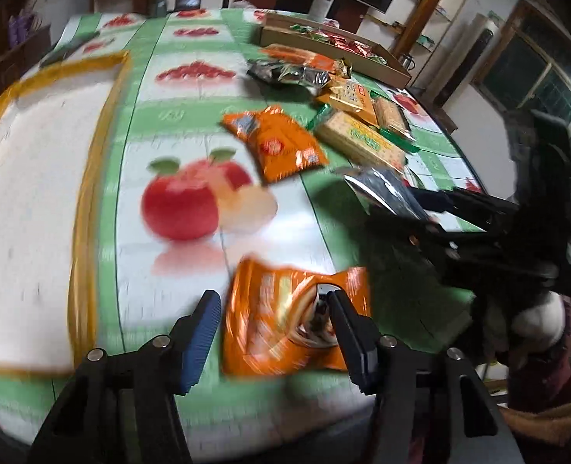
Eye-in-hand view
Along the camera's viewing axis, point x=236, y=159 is 17.1 cm out.
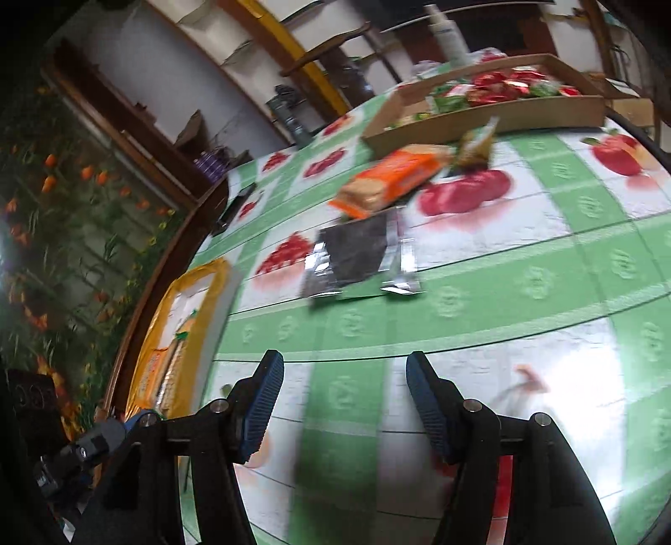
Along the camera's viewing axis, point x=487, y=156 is 17.3 cm out.
